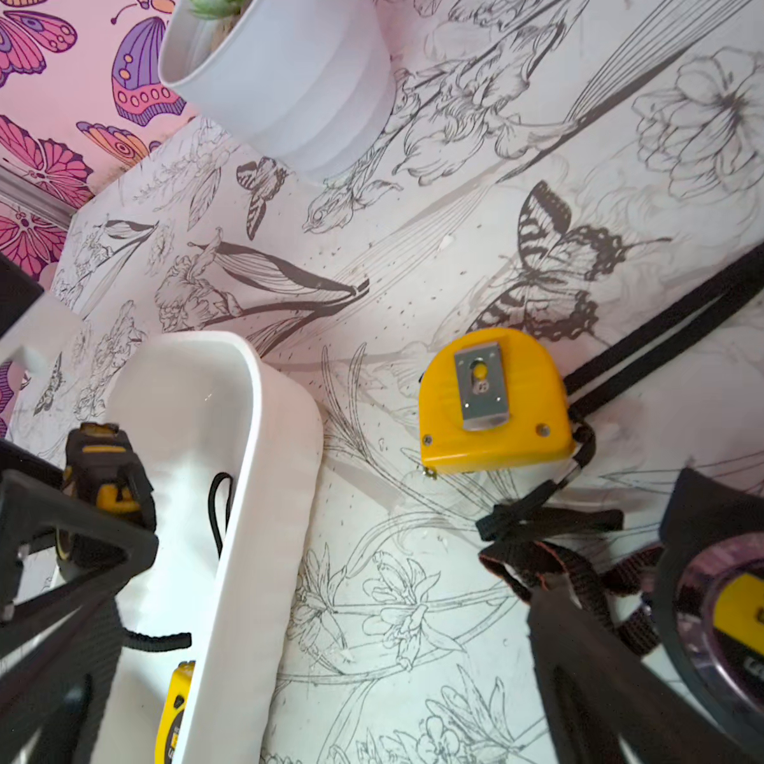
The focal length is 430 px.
Does the end effector have to travel left to line up with the round white plant pot at [294, 83]? (yes/no)
Yes
Can you tell how far the round white plant pot at [294, 83] is from the camera?
Roughly 9.4 in
In the wrist camera, up or down from the end effector centerline, how far is the round white plant pot at [294, 83]?
Up: 4.6 in
